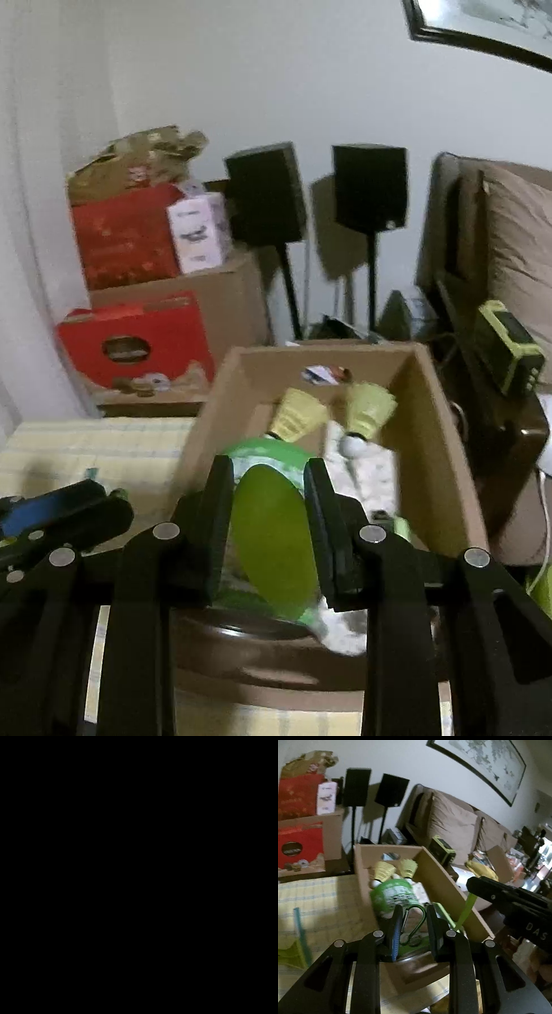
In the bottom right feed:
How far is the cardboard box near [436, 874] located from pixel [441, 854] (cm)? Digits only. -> 23
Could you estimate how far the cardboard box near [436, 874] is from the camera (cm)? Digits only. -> 38
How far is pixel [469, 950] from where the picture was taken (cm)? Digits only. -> 6
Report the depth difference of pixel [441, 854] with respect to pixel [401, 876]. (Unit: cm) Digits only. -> 17
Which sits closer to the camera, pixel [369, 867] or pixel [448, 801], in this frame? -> pixel [369, 867]
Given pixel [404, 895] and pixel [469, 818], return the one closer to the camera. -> pixel [404, 895]
